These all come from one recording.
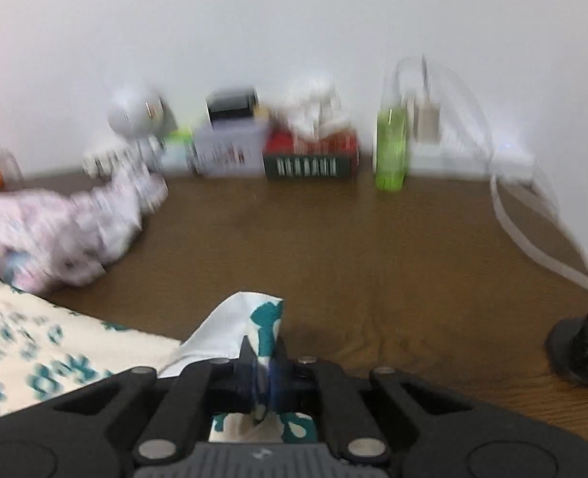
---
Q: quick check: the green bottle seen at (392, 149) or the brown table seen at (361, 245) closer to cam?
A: The brown table, by the look of it.
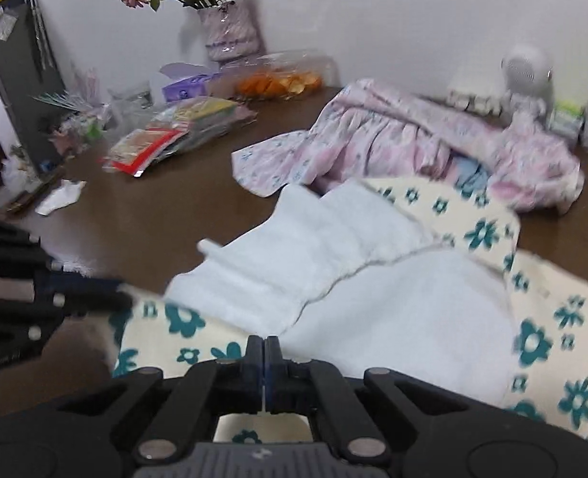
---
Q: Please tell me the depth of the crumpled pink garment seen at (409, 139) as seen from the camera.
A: That's 13.8 in.
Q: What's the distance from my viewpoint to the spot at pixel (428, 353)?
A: Maybe 8.2 in.
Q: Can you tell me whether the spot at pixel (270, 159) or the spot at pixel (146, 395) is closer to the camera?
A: The spot at pixel (146, 395) is in front.
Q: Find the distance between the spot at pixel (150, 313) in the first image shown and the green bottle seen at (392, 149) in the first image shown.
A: roughly 11.8 in
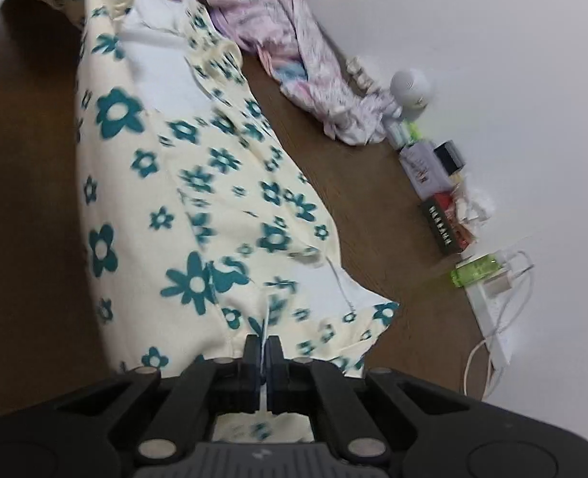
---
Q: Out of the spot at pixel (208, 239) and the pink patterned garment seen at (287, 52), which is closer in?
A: Should be the spot at pixel (208, 239).
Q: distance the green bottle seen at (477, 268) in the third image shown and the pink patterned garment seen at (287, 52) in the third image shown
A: Around 18.4 in, point to point.
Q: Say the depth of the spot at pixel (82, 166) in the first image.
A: Somewhere near 23.3 in.
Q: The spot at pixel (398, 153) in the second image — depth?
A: The camera is 13.6 in from the spot at pixel (398, 153) in the second image.
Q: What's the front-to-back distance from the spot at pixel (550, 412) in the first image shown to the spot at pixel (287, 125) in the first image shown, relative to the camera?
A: Something like 10.7 in.
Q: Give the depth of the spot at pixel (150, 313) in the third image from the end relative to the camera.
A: 10.4 in from the camera.
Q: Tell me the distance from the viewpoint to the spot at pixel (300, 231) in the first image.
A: It's 13.4 in away.
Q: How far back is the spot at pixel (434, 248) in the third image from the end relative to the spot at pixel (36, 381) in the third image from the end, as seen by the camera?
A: The spot at pixel (434, 248) in the third image from the end sits 4.3 in further back.
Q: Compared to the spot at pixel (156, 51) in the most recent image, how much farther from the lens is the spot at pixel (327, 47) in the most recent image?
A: Roughly 8.9 in.
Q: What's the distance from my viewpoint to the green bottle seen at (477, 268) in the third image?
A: That's 22.0 in.
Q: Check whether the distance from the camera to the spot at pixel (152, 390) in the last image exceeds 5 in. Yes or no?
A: No.
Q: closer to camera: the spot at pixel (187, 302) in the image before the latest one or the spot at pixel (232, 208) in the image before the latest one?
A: I'd say the spot at pixel (187, 302) in the image before the latest one.
